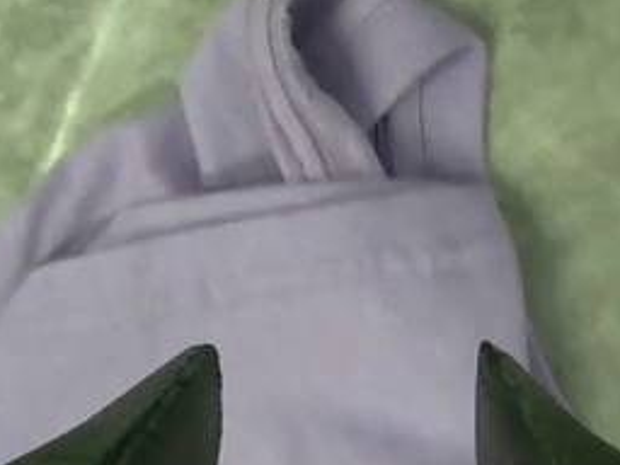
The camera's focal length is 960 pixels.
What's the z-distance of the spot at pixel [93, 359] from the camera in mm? 252
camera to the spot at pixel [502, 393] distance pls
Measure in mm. 120
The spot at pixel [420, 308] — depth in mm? 228
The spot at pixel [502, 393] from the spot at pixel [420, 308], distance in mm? 108
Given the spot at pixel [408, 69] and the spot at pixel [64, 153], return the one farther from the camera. spot at pixel [64, 153]
